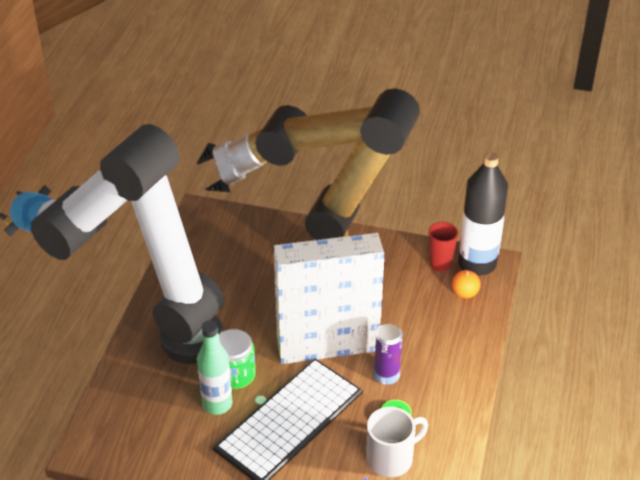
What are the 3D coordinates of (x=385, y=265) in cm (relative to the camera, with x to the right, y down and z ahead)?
(14.8, 5.8, 265.7)

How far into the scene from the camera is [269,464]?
224.9cm

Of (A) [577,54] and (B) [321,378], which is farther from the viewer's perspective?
(A) [577,54]

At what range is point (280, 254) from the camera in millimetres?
2270

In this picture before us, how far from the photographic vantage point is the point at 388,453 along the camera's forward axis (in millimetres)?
2196

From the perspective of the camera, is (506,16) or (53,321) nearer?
(53,321)

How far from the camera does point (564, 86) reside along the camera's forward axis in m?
4.236

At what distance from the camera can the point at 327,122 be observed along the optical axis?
2367 millimetres

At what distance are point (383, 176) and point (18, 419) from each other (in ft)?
4.679

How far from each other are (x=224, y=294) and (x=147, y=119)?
1.646 meters

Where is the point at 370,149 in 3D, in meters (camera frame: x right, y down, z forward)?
(0.099, -0.178, 2.312)

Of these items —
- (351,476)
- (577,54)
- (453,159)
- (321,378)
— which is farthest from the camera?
(577,54)

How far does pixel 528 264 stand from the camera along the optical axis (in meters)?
3.587

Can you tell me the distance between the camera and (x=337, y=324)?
2394mm

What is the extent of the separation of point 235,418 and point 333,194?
50.1cm

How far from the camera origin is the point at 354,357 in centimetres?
246.3

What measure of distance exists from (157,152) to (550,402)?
151.3cm
